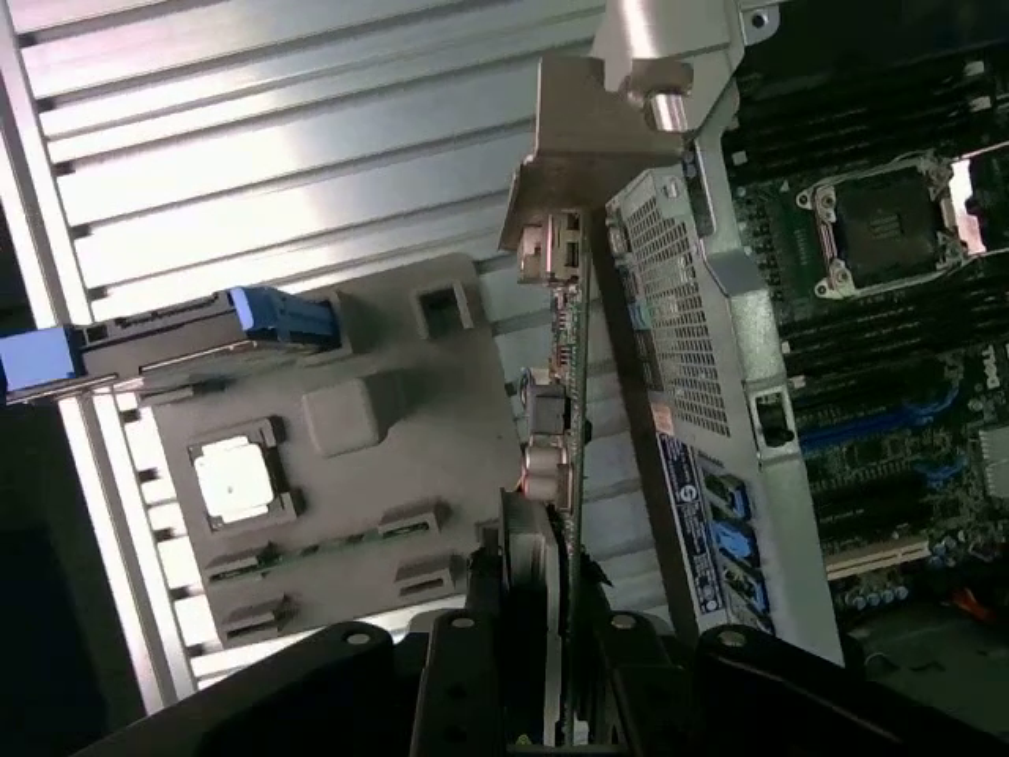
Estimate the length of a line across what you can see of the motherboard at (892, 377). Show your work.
True span: about 31.8 cm
Opposite edges: (861, 79), (915, 590)
Span in pixels = sqrt((915 - 861)^2 + (590 - 79)^2) = 514 px
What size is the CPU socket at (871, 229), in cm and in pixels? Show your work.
True span: about 8.2 cm
Opposite edges: (820, 240), (955, 212)
Span in pixels = sqrt((955 - 820)^2 + (240 - 212)^2) = 138 px
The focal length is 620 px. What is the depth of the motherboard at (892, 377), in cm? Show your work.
Distance = focal length * true span / span in pixels = 620 * 31.8 / 514 = 38.4 cm
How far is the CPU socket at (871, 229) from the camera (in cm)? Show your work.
Distance = focal length * true span / span in pixels = 620 * 8.2 / 138 = 36.8 cm
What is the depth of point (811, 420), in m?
0.383
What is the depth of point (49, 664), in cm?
124.6
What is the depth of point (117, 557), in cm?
40.1
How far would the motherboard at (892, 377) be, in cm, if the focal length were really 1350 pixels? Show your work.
Distance = focal length * true span / span in pixels = 1350 * 31.8 / 514 = 83.5 cm
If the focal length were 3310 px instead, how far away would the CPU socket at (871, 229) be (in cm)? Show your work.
Distance = focal length * true span / span in pixels = 3310 * 8.2 / 138 = 196.7 cm
